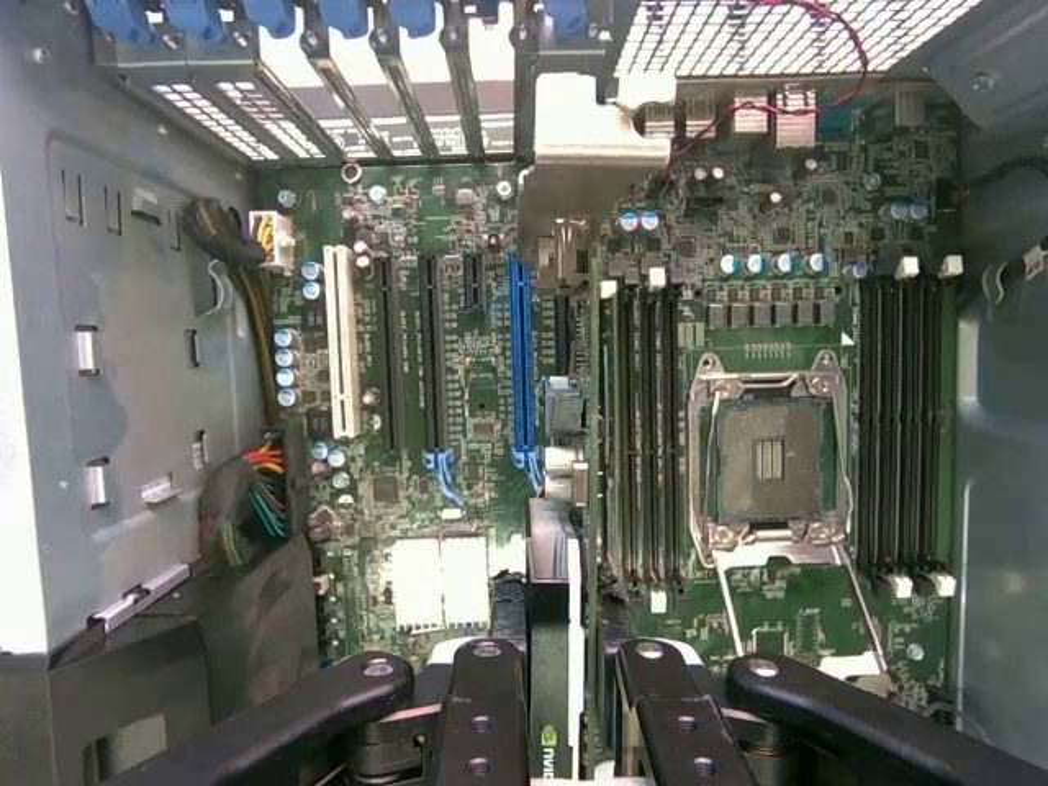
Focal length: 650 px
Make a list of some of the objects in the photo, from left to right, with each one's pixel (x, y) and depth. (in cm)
- colored wire bundle: [218, 231]; 23.4 cm
- colored wire bundle: [221, 533]; 23.7 cm
- colored wire bundle: [264, 230]; 27.0 cm
- colored wire bundle: [267, 465]; 27.0 cm
- green motherboard: [770, 326]; 30.1 cm

